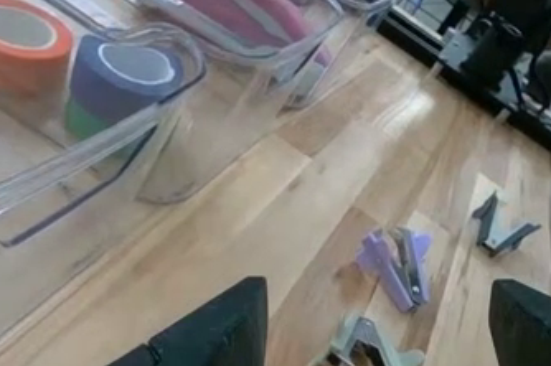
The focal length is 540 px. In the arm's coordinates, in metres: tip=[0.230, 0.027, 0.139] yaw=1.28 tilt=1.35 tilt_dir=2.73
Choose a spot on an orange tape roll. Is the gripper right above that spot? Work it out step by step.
Orange tape roll: pixel (10, 40)
Going straight down, the gripper lands: below the image
Gap right in the image ≈ -0.163 m
Gap up in the image ≈ 0.221 m
Image right, in the arm's axes = (cos(yaw), sin(yaw)) = (cos(1.28), sin(1.28)) = (0.287, 0.958)
Image up, in the arm's axes = (-sin(yaw), cos(yaw)) = (-0.958, 0.287)
Move = gap right × image right + gap up × image up = -0.163 × (0.287, 0.958) + 0.221 × (-0.958, 0.287) = (-0.258, -0.093) m
New position = tip + move = (0.230, 0.027) + (-0.258, -0.093) = (-0.028, -0.066) m
Distance to move = √((-0.258)² + (-0.093)²) = 0.274 m
Lined up (within 0.02 m)? 0.274 ≥ 0.02, so no
